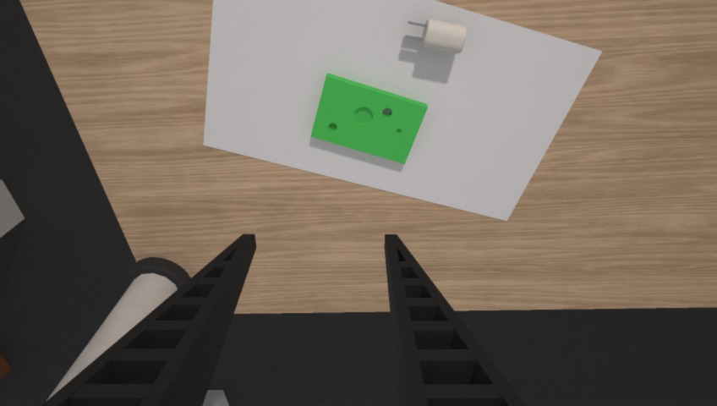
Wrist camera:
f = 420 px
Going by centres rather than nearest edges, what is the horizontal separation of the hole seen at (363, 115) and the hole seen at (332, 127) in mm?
37 mm
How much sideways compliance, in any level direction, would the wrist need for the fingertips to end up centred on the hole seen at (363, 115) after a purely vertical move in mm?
94 mm
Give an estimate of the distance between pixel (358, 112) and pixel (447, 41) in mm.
119 mm
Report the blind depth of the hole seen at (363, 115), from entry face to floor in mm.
3 mm
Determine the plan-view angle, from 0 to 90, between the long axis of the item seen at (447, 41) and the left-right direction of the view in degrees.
10°
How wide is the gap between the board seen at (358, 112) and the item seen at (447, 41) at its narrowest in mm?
58 mm
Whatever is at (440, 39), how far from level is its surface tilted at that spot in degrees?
2°
